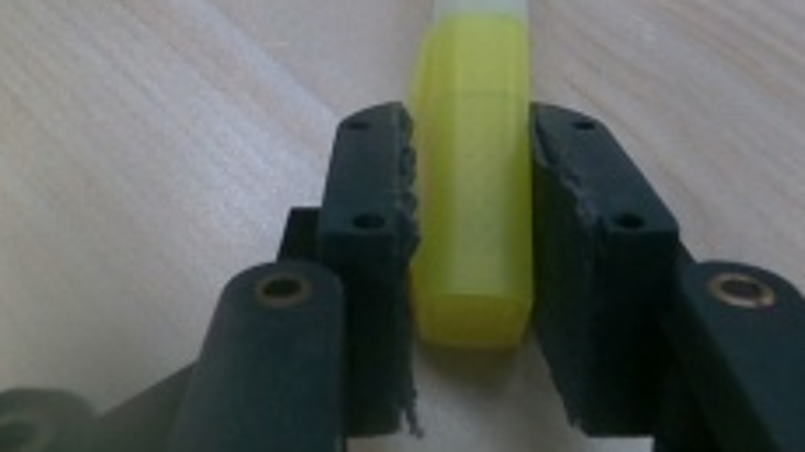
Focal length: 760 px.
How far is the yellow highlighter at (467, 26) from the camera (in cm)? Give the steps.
Physical span ≈ 1.2 cm
Endpoints: (432, 26), (526, 26)
Span in pixels = 526 - 432 = 94 px
Distance from the camera = focal length × physical span / span in pixels = 760 × 1.2 / 94 = 9.7 cm
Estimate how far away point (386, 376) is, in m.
0.077
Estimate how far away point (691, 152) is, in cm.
12.0
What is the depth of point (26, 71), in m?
0.131
